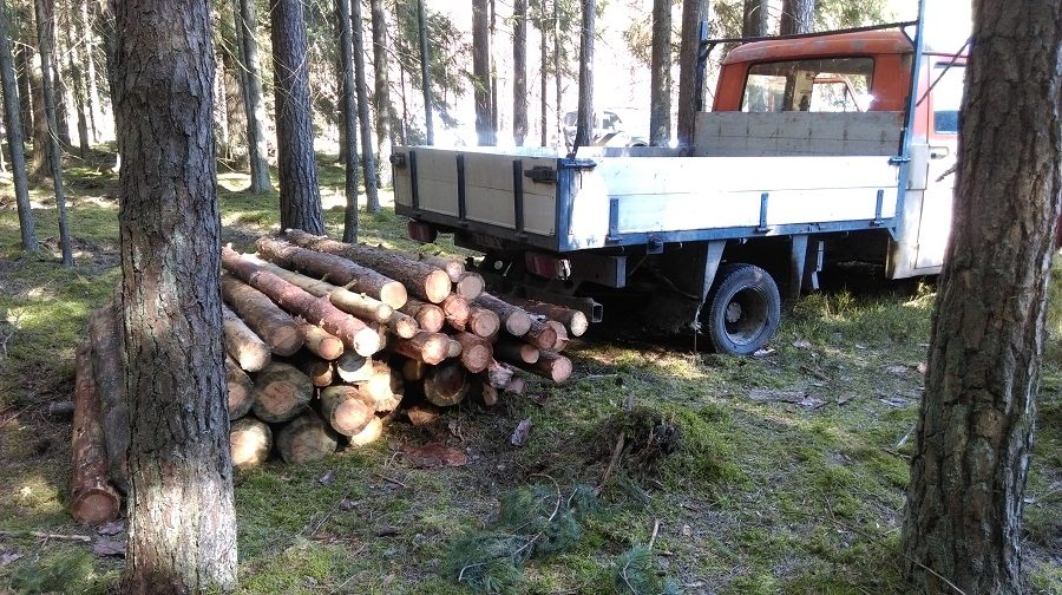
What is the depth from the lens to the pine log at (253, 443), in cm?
469.7
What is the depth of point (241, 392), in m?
4.61
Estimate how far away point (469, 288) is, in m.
5.46
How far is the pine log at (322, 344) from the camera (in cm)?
486.3
